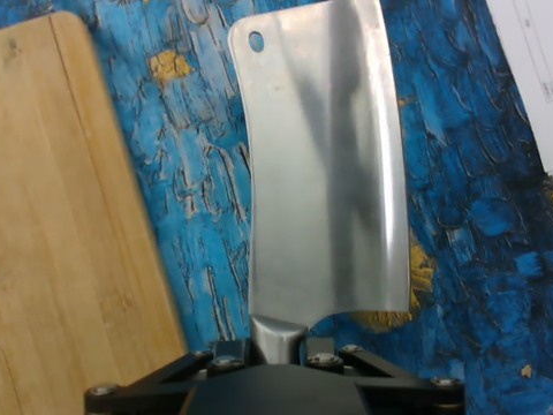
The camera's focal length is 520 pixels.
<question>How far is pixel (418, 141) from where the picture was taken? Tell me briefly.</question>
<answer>Roughly 32.2 centimetres.</answer>
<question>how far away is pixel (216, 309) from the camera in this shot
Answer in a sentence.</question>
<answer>The camera is 31.5 centimetres from pixel (216, 309).</answer>
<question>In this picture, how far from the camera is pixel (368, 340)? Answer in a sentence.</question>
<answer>It's about 31.6 centimetres away.</answer>
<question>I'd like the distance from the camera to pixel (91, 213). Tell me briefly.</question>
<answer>30.2 centimetres, roughly.</answer>
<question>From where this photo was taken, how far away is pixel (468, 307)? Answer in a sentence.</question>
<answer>It's 31.8 centimetres away.</answer>
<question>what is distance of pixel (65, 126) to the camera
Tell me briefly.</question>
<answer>Close to 30.4 centimetres.</answer>
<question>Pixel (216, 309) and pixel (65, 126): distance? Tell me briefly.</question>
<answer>roughly 13.9 centimetres</answer>
